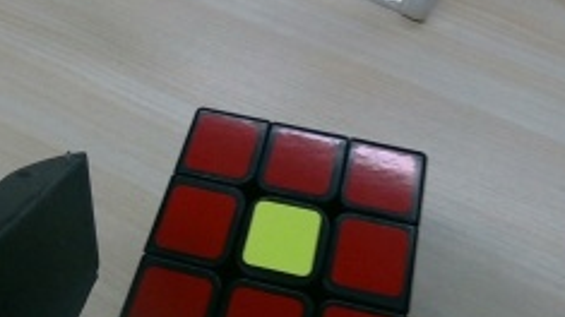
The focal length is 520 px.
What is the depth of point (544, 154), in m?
0.18
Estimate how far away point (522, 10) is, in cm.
21.6
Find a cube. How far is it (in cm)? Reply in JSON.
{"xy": [282, 255], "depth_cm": 10.9}
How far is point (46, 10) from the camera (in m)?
0.21
